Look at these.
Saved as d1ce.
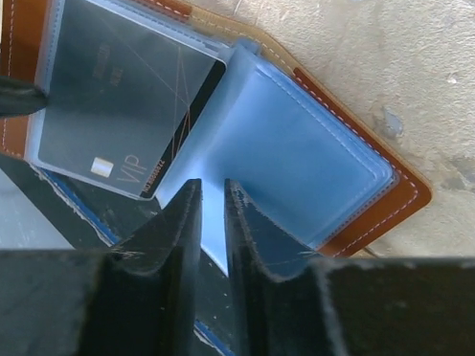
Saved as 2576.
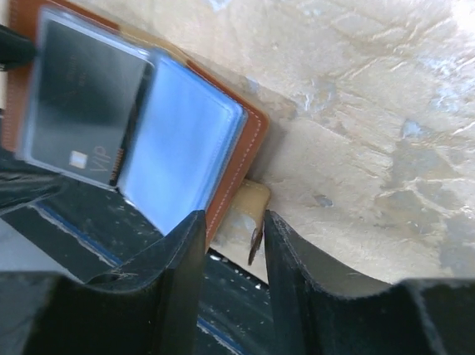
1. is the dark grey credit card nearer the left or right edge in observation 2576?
Left
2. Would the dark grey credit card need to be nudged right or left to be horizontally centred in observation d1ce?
Right
